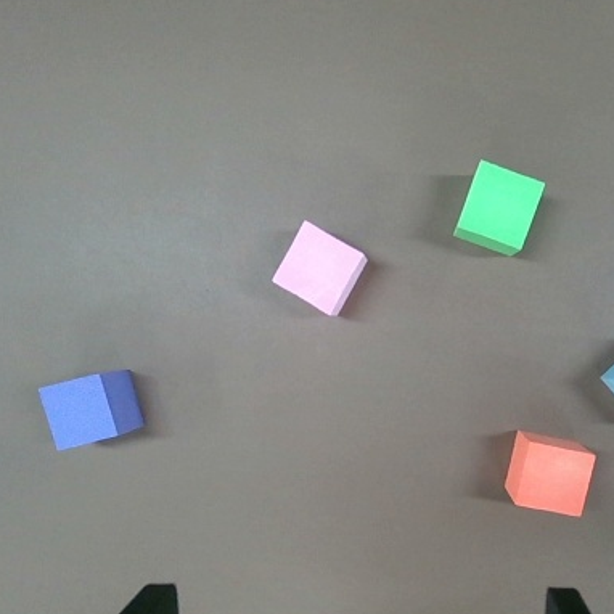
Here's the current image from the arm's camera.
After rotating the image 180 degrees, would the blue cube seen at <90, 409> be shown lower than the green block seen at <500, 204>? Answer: No.
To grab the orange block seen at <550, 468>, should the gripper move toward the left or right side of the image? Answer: Right.
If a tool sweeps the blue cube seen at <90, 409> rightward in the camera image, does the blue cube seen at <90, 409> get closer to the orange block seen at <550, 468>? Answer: Yes.
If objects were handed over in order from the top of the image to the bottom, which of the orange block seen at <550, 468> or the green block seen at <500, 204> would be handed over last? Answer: The orange block.
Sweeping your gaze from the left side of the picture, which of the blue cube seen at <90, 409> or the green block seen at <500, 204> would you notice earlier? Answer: The blue cube.
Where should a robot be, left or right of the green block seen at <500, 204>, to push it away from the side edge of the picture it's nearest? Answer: Right.
